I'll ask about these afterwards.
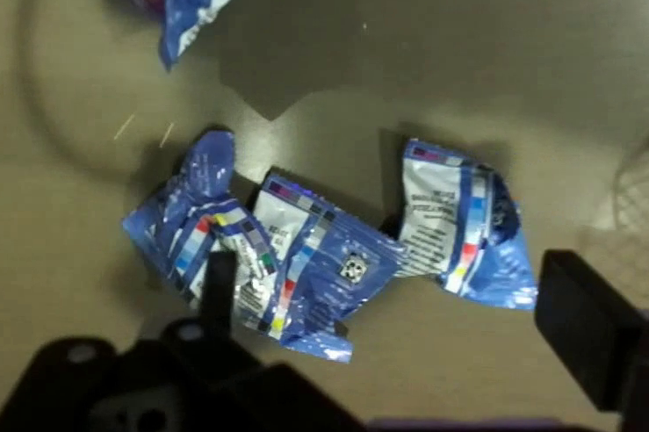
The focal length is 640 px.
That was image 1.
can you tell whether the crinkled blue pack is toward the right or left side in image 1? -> right
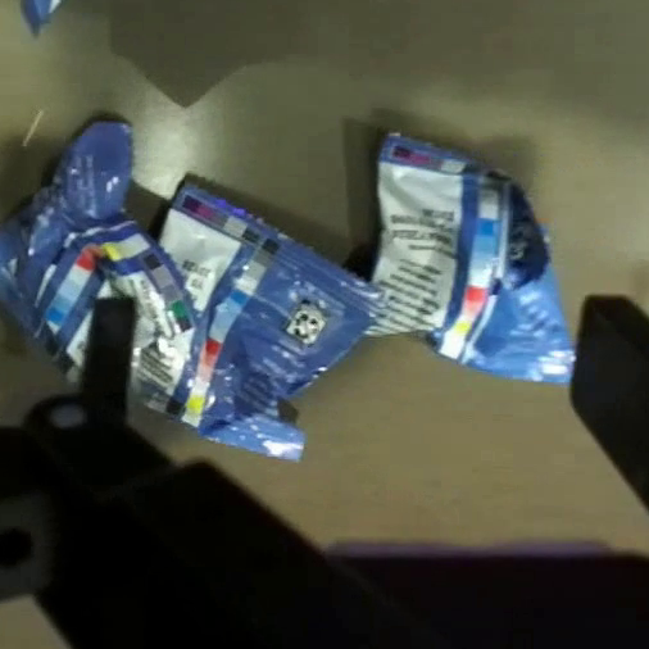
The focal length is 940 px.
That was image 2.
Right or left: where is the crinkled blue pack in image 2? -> right
